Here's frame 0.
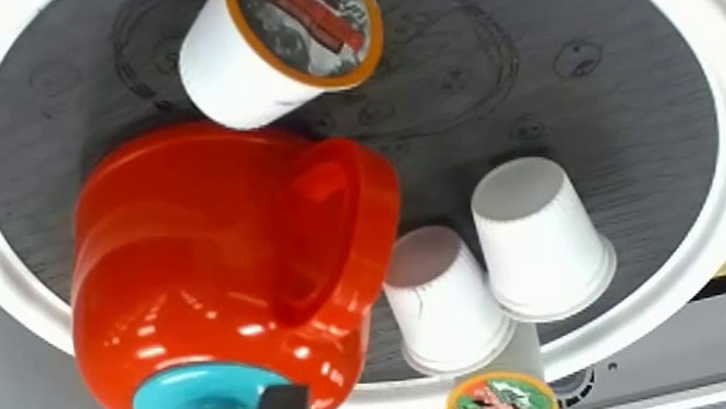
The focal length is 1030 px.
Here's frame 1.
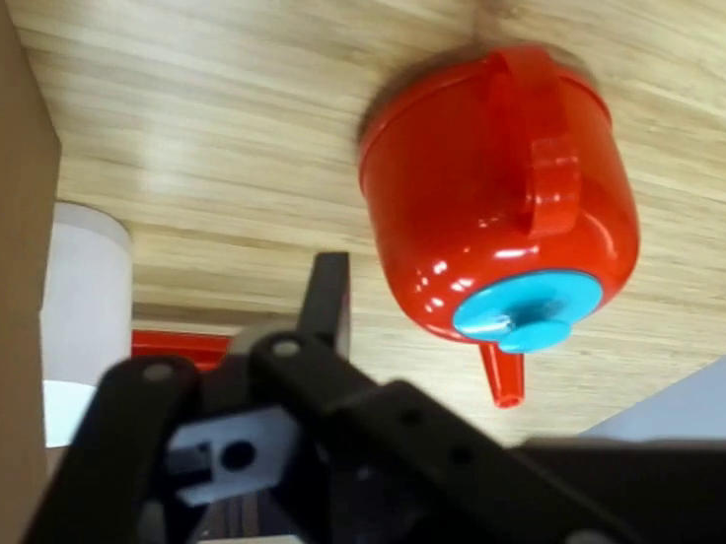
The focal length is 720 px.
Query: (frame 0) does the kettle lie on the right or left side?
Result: left
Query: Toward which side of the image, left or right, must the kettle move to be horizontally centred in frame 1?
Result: left
